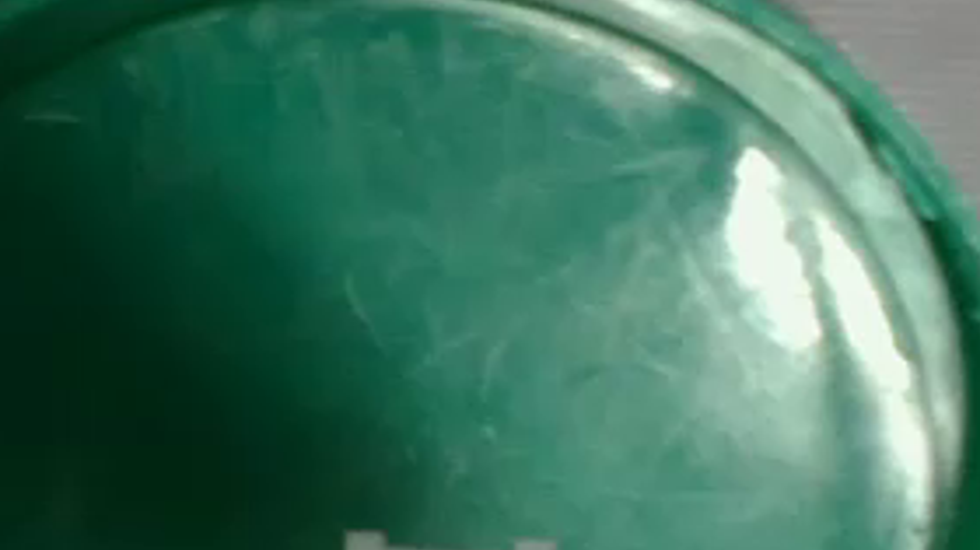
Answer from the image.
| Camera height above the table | 12 centimeters |
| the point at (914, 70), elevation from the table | 0 centimeters |
